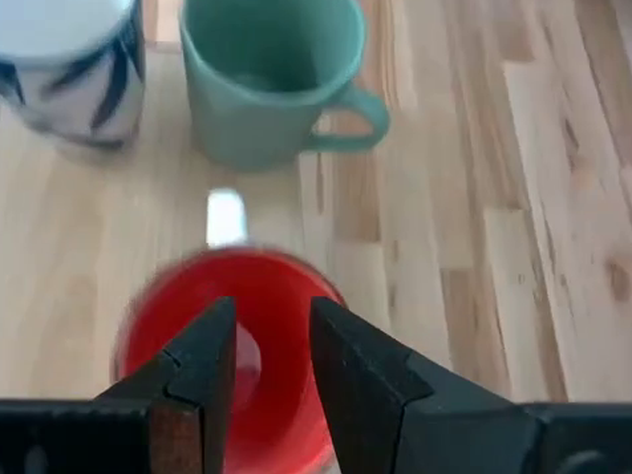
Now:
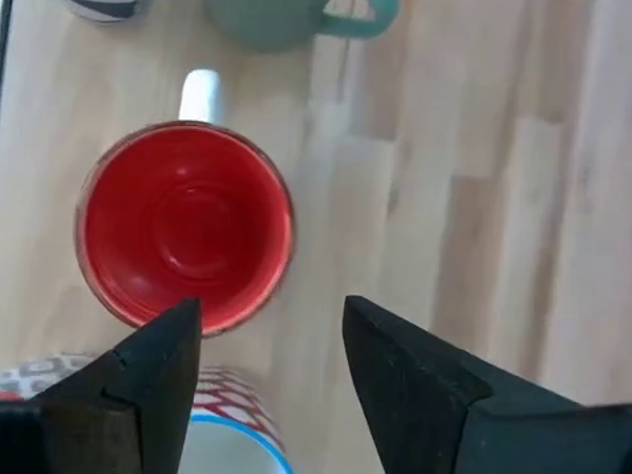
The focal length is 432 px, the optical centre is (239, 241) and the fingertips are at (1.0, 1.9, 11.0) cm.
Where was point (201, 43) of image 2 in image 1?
[191, 169]
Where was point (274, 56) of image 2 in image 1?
[262, 174]
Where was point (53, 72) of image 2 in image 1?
[36, 212]
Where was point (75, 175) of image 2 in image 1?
[64, 318]
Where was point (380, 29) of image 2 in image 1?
[370, 144]
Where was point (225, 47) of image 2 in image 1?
[214, 170]
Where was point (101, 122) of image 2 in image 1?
[91, 257]
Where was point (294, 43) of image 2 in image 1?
[282, 160]
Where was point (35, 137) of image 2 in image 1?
[15, 282]
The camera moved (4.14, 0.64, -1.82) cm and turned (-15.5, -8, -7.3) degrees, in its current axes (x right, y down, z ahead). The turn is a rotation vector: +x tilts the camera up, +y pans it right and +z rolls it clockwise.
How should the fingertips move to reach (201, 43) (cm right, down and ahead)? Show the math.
Same point in image 1: (191, 169)
Lens distortion: small
With the camera's turn undone = (191, 169) rotated by (15.5, 8, 7.3) degrees = (268, 38)
Disparity in x = 268 - 201 = 67 px
Pixels from centre = 268 - 239 = 29 px
Depth = (focal length · move right - pixels from centre · move ahead) / disparity = (432 · 4.14 - 29 · (-1.82)) / 67 = (1788.48 - (-52.78)) / 67 = 1841.26 / 67 = 27.5 cm
Right of the camera = (x - centre x) · depth / focal length = (201 - 239) · 27.5 / 432 = -2.4 cm
Down from the camera = (y - centre y) · depth / focal length = (43 - 241) · 27.5 / 432 = -12.6 cm
Offset = (right, down, depth) - fingertips = (-2.4, -12.6, 27.5) - (1.0, 1.9, 11.0) = (-3.4, -14.5, 16.5) cm
Would the fingertips close on that exact spot? no
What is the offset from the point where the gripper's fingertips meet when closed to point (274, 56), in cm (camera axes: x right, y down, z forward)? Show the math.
Same point in image 1: (262, 174)
Lens distortion: small
With the camera's turn undone = (262, 174) rotated by (15.5, 8, 7.3) degrees = (345, 51)
Disparity in x = 345 - 274 = 71 px
Pixels from centre = 345 - 239 = 106 px
Depth = (focal length · move right - pixels from centre · move ahead) / disparity = (432 · 4.14 - 106 · (-1.82)) / 71 = (1788.48 - (-192.92)) / 71 = 1981.4 / 71 = 27.9 cm
Right of the camera ≈ 2.2 cm
Down from the camera ≈ -12.1 cm
Offset = (right, down, depth) - fingertips = (2.2, -12.1, 27.9) - (1.0, 1.9, 11.0) = (1.2, -14.0, 16.9) cm
Would the fingertips close on that exact spot? no
